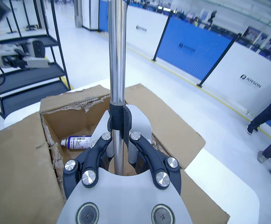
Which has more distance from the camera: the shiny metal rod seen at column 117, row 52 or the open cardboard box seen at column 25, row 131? The open cardboard box.
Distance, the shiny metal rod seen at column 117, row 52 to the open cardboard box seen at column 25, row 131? 27.7cm.
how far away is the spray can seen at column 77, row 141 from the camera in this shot 33.1cm.
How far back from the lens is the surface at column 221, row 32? 196.1cm.
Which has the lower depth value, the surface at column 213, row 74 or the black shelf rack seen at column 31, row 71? The black shelf rack seen at column 31, row 71.
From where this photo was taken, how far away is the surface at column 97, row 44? 296.5cm.
